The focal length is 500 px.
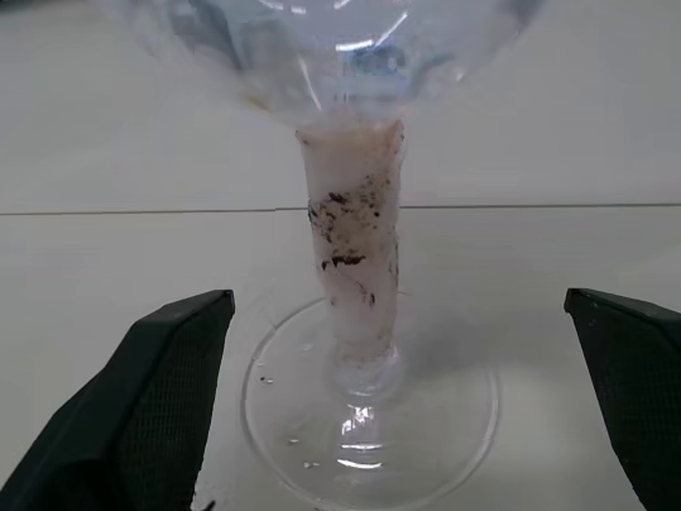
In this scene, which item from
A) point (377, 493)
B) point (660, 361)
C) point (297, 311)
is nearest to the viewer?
point (660, 361)

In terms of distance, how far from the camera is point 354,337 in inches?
5.04

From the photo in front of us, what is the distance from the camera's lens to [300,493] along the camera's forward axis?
0.417 feet

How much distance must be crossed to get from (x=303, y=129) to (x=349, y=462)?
0.302 feet

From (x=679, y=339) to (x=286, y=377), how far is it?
0.108m

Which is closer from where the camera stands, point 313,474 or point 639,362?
point 639,362

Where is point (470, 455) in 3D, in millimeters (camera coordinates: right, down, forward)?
(35, 54, 132)

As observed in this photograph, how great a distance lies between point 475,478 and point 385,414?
0.096 feet

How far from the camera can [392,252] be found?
10.4 cm

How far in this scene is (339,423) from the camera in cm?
14.1

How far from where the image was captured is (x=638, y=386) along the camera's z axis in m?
0.077

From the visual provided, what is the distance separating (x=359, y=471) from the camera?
0.132 metres

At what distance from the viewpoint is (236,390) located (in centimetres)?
15.1

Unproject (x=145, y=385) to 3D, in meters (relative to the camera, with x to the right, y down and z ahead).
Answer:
(-0.025, 0.017, 0.064)

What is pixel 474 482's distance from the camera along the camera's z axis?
4.99 inches

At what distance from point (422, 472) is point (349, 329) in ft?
0.143

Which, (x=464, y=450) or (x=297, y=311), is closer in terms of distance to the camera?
(x=464, y=450)

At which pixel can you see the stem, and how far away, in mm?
(354, 272), 102 mm
